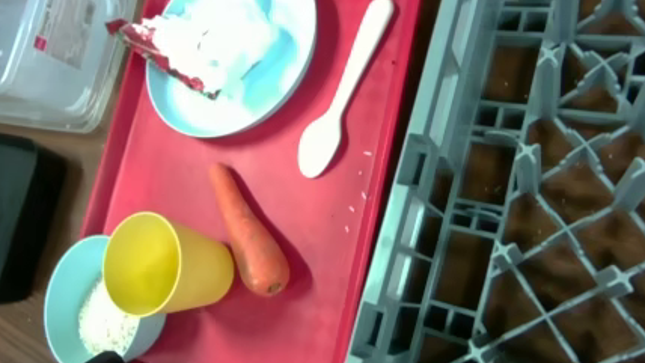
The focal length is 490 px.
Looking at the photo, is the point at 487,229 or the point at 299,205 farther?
the point at 299,205

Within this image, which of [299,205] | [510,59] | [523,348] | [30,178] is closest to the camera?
[523,348]

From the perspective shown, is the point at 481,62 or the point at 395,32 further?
the point at 395,32

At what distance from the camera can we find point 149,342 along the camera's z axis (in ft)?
1.348

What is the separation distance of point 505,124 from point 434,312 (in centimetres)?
13.9

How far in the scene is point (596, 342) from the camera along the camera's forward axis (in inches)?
11.47

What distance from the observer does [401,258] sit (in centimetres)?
28.2

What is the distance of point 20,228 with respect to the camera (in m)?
0.493

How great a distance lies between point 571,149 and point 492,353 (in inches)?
5.52

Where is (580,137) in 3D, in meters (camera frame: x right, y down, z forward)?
(0.160, -0.027, 0.307)

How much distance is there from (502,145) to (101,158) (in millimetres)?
378

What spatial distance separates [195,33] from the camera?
0.455 meters

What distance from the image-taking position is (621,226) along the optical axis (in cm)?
30.3

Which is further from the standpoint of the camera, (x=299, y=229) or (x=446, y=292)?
(x=299, y=229)

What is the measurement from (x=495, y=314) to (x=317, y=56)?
0.823 feet

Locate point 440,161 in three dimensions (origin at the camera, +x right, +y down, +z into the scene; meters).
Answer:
(0.074, -0.012, 0.310)

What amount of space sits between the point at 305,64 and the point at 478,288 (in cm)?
22.6

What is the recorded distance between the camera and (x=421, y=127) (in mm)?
269

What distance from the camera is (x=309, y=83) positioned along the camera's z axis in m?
0.422

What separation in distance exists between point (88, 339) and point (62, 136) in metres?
0.236

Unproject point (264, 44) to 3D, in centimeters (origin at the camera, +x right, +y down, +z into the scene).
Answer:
(-5.2, -12.1, 43.6)

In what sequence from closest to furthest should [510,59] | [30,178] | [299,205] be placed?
[510,59] → [299,205] → [30,178]

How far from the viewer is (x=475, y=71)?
33.1 cm
